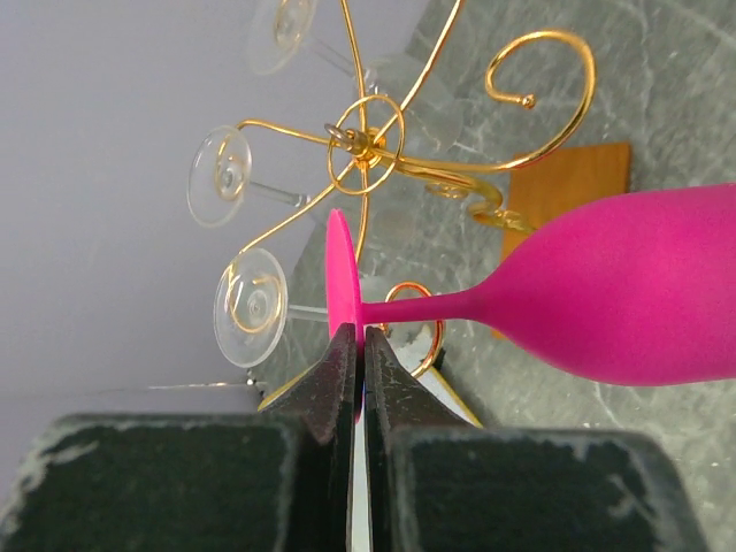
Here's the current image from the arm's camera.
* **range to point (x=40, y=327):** 55 centimeters
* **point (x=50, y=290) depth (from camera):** 54 centimeters
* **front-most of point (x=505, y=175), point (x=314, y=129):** Point (x=505, y=175)
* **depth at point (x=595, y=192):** 45 centimeters
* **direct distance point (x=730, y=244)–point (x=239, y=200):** 25 centimeters
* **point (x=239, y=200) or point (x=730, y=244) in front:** Point (x=730, y=244)
